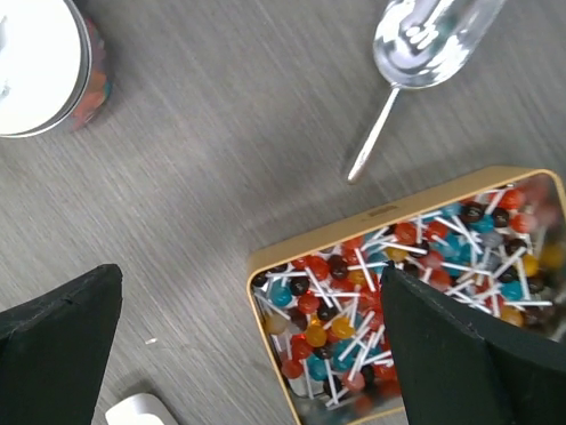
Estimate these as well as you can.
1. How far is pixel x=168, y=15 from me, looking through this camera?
276 millimetres
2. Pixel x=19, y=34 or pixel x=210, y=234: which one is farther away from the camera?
pixel x=210, y=234
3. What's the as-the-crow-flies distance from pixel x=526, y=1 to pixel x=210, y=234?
253 millimetres
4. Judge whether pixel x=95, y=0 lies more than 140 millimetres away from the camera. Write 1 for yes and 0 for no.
1
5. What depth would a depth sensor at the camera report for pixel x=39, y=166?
280 millimetres
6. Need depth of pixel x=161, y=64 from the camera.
280 millimetres
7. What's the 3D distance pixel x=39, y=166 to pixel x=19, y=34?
96 millimetres
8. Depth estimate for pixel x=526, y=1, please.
296 millimetres
